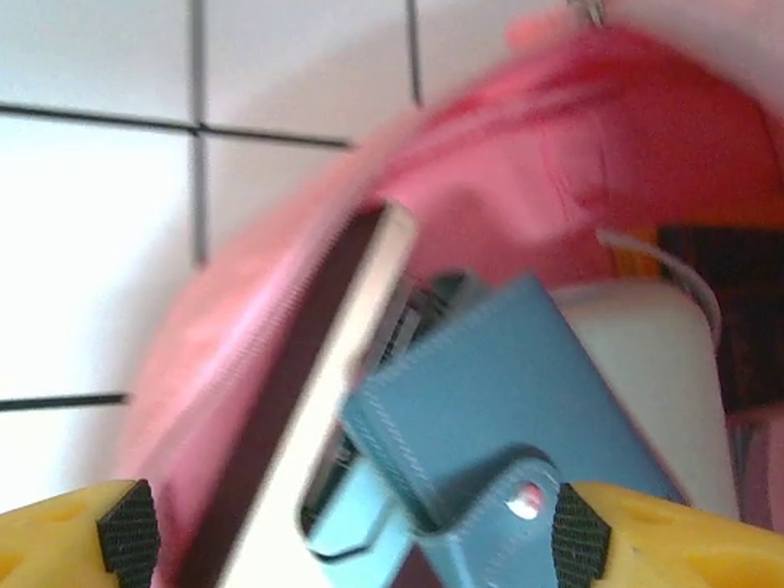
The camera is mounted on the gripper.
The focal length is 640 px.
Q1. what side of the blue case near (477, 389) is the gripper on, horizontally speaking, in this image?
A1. left

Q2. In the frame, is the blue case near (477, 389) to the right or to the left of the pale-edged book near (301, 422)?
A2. right

